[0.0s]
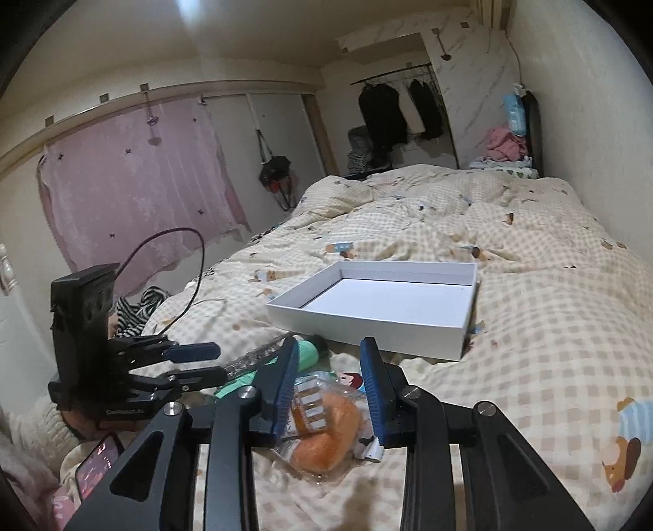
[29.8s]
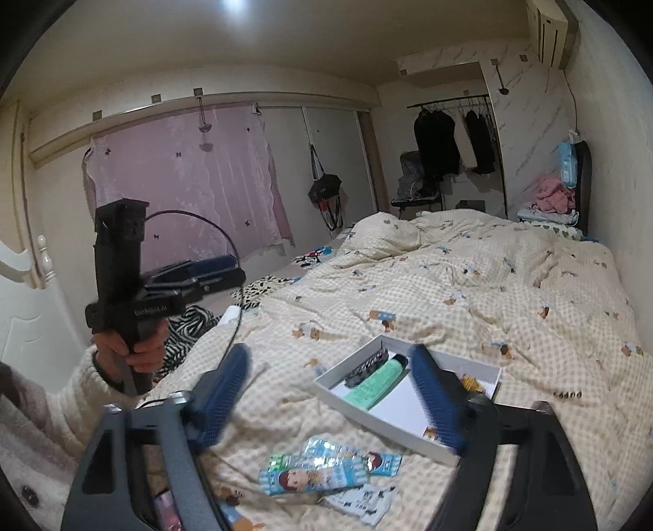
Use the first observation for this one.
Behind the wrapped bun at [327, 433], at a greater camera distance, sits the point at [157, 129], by one hundred six centimetres.
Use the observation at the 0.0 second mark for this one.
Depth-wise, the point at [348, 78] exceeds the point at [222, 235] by forty-two centimetres.
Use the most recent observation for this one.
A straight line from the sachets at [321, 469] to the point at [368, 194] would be two hundred eighty-two centimetres long.
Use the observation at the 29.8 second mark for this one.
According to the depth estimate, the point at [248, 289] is one hundred thirty-three centimetres from the camera.
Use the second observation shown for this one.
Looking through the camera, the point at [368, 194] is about two hundred seventy-five centimetres away.
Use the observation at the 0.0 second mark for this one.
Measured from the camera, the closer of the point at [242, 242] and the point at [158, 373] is the point at [158, 373].
